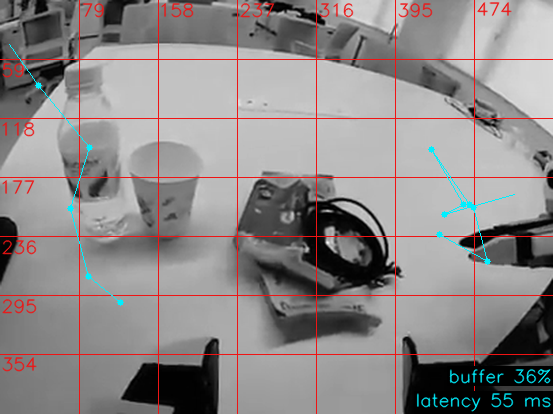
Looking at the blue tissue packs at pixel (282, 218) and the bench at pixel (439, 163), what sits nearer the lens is the blue tissue packs.
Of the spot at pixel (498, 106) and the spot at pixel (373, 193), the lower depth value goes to the spot at pixel (373, 193).
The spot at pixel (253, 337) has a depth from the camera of 226 mm.
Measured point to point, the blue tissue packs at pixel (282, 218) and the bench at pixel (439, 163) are 479 mm apart.
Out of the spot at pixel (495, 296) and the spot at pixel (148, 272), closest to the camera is the spot at pixel (148, 272).
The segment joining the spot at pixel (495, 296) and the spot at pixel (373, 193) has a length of 251 mm.
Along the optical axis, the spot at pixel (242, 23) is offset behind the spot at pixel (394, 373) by 2526 mm.
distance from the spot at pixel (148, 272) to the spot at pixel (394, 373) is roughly 249 mm
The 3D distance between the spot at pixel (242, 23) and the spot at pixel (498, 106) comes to 2768 mm.
